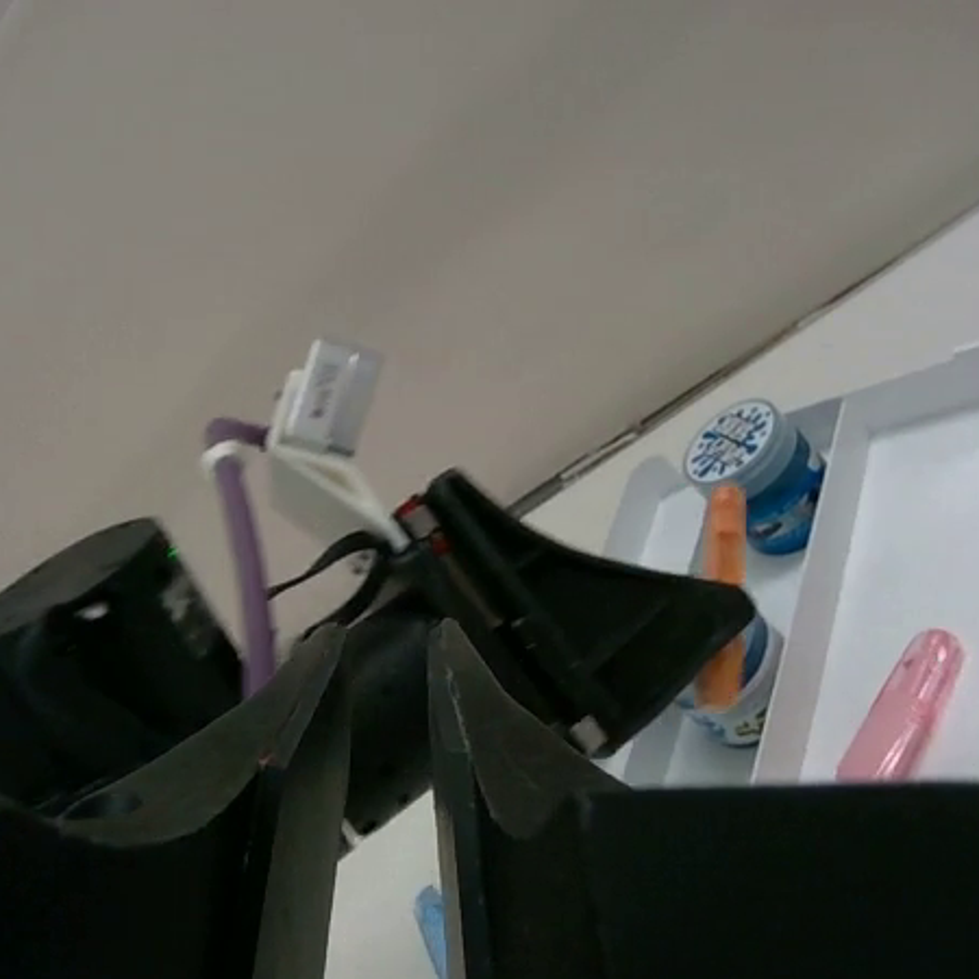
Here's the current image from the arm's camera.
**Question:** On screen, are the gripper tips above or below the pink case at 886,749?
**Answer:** In the image, the gripper tips are above the pink case at 886,749.

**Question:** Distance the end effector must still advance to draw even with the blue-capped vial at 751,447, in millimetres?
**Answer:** 253 millimetres forward.

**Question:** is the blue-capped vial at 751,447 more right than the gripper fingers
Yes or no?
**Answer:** Yes

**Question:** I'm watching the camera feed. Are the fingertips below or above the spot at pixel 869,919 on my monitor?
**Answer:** The fingertips appear above the spot at pixel 869,919 in the shot.

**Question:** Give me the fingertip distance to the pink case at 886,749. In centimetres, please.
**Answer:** It's 31.0 centimetres.

